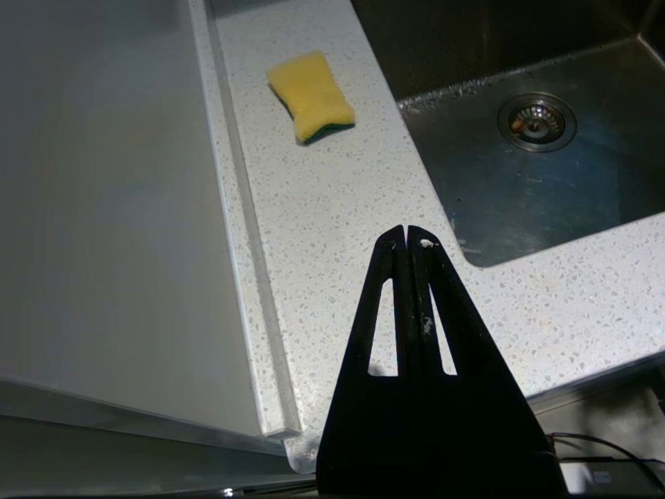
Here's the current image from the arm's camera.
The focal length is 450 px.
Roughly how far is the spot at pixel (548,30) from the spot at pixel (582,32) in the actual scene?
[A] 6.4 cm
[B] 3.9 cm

A

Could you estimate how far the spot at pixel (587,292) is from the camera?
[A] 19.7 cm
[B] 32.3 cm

B

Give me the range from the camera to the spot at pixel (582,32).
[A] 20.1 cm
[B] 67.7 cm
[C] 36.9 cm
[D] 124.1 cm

B

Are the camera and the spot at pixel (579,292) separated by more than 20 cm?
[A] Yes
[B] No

A

